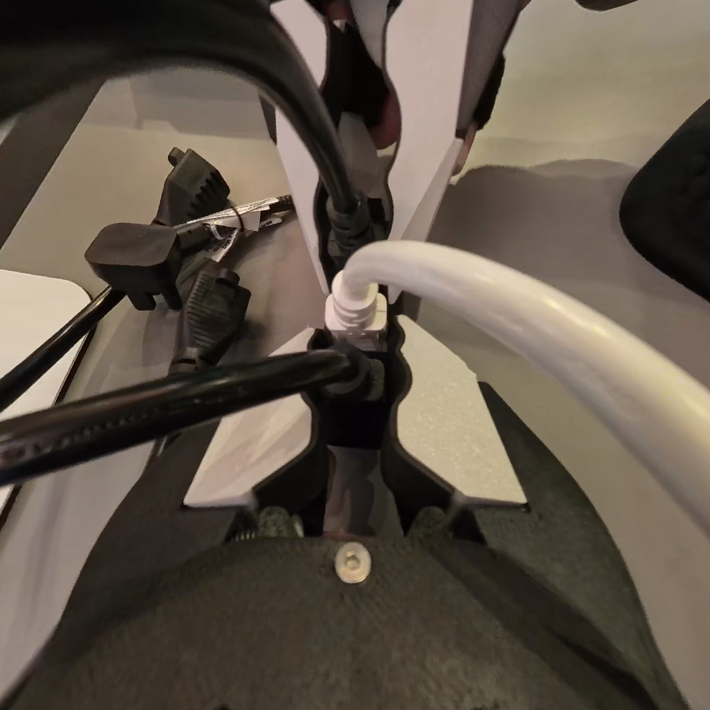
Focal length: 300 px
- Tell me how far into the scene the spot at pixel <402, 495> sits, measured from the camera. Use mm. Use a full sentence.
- The spot at pixel <402, 495> lies at roughly 72 mm from the camera.
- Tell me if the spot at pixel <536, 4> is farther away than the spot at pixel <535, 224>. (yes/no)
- yes
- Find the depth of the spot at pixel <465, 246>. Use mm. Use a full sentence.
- Looking through the camera, the spot at pixel <465, 246> is about 187 mm away.
